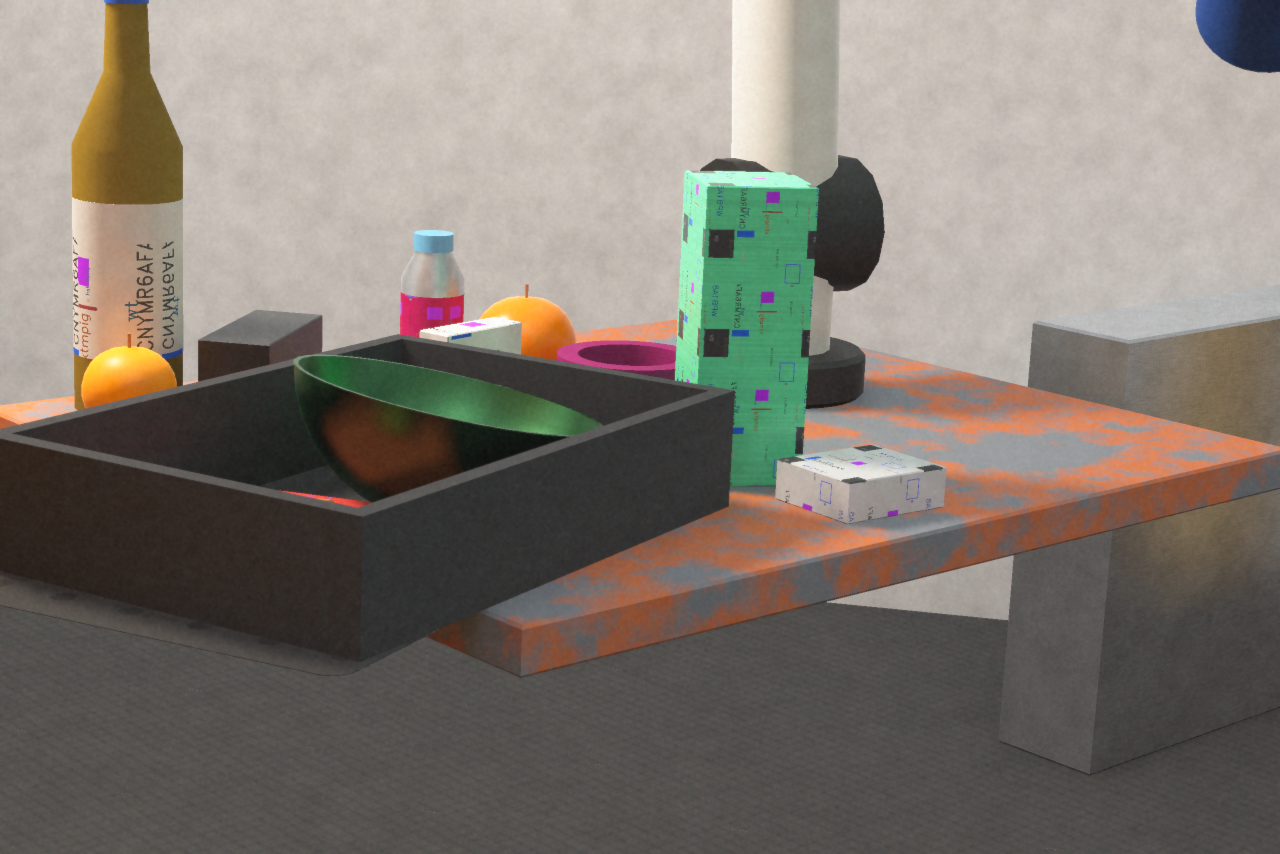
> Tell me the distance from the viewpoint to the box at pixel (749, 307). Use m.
1.52 m
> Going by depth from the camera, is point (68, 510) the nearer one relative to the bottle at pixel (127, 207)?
yep
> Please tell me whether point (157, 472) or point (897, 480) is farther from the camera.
point (897, 480)
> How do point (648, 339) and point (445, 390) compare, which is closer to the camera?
point (445, 390)
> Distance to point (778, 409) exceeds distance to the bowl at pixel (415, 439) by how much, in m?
0.21 m
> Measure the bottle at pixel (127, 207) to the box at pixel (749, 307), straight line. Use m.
0.44 m
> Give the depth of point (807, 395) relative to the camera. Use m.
1.78 m
